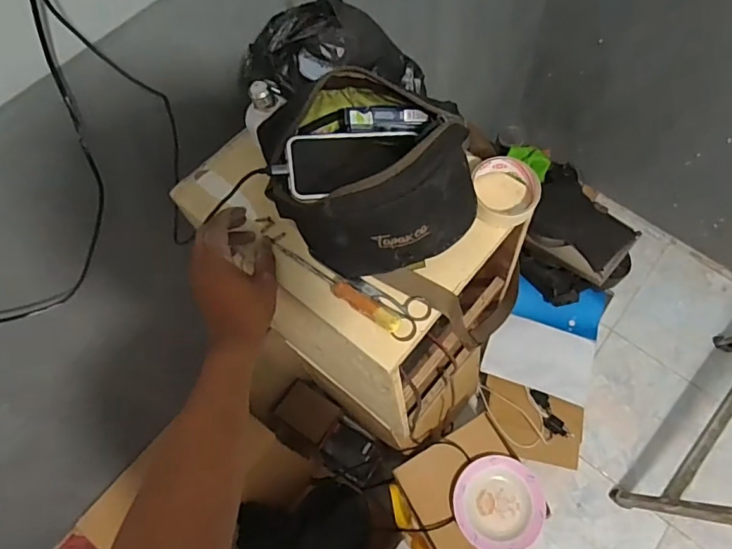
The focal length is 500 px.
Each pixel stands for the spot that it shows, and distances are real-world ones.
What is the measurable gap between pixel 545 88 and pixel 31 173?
54.84 inches

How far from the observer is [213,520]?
0.382 metres

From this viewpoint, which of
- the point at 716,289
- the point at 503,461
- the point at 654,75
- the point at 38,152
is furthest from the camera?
the point at 716,289

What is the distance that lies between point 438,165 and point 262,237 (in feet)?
0.735

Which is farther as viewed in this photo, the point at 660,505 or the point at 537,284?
the point at 537,284

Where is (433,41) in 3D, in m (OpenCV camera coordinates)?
(0.141, -0.473, 1.024)

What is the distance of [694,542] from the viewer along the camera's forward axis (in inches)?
47.75

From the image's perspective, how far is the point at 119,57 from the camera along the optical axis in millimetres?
566

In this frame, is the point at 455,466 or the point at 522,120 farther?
the point at 522,120

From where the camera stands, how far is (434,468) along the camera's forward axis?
1.112 meters

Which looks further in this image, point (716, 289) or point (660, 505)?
point (716, 289)

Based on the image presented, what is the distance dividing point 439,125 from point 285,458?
34.43 inches

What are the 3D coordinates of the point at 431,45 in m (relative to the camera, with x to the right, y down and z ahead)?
(0.138, -0.467, 1.028)

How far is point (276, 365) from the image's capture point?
1297 mm

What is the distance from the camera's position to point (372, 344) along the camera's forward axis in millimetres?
535

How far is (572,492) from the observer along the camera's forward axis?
129.9cm

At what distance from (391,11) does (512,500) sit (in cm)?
101.0

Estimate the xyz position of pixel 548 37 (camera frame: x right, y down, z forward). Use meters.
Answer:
(0.515, -0.666, 1.385)

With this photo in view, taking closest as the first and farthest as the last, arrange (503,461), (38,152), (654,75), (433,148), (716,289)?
(433,148), (38,152), (503,461), (654,75), (716,289)

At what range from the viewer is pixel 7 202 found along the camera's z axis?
0.561 meters

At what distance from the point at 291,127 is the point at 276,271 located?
0.157 meters

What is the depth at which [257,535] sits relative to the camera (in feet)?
3.479

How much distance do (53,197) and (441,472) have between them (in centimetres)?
90.1
